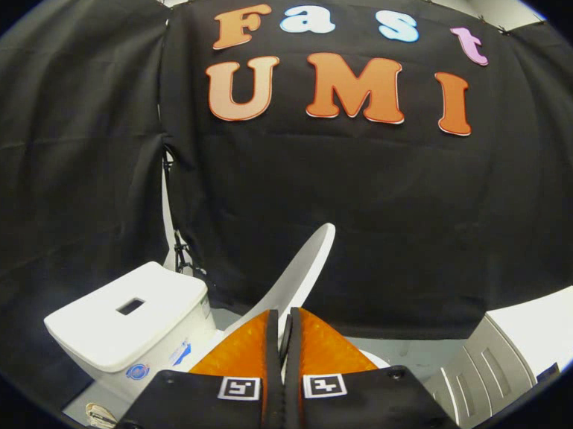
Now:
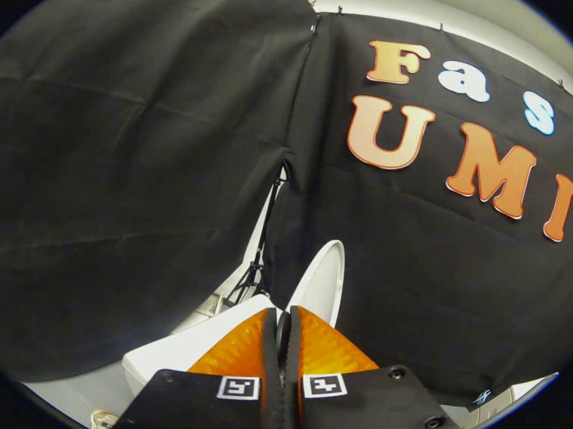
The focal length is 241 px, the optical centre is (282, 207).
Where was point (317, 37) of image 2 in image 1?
[170, 29]
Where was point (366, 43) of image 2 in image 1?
[211, 19]
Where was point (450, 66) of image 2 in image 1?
[291, 12]
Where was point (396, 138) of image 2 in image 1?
[249, 89]
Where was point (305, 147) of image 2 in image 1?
[182, 126]
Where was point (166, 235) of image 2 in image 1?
[86, 240]
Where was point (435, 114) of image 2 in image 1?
[279, 57]
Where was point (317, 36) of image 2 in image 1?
[170, 28]
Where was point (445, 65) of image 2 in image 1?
[287, 13]
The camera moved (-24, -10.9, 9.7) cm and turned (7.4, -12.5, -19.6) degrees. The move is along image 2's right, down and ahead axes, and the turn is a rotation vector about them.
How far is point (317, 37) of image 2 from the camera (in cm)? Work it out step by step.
Match in image 1: (170, 29)
Lens distortion: too large to triangulate
Depth ≈ 100.6 cm
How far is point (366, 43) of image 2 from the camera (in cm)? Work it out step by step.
Match in image 1: (211, 19)
Lens distortion: too large to triangulate
Depth ≈ 92.2 cm
